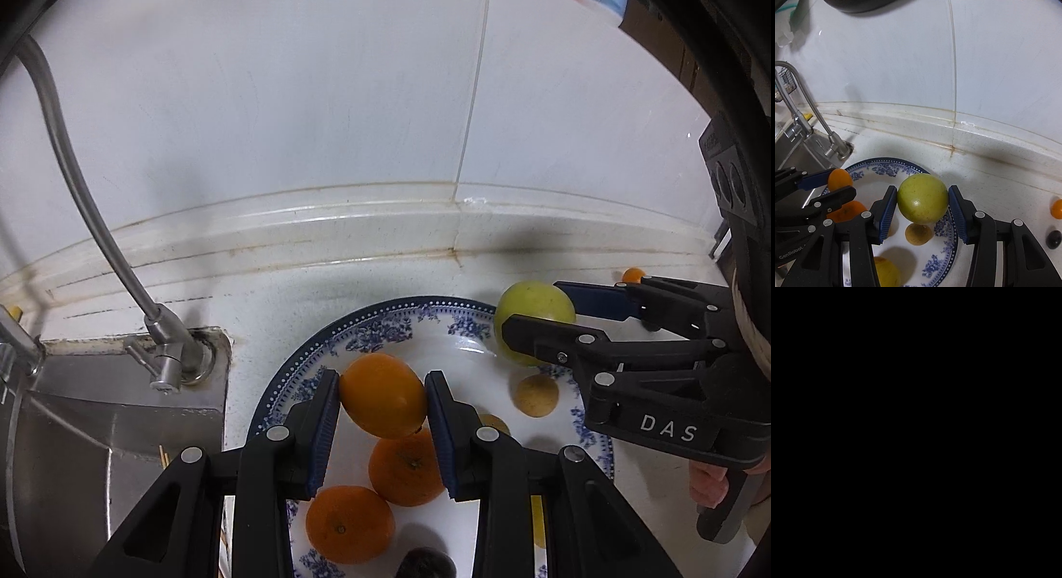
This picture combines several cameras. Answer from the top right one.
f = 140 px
As seen in the photo, which lies farther from the camera: the brownish-yellow fruit near (918, 234) or the white speckled counter near (997, 176)?
It would be the white speckled counter.
From the camera, how far is the spot at (1022, 177) (centimeters)?
The camera is 16.1 cm from the spot at (1022, 177).
Between the spot at (884, 120) and the green apple near (922, 202), which is nearer the lens?
It's the green apple near (922, 202).
The spot at (925, 187) — depth (centimeters)?
About 10.8 cm from the camera.
What's the distance to the spot at (928, 143) from the camera position (centimeters)?
The depth is 23.8 cm.
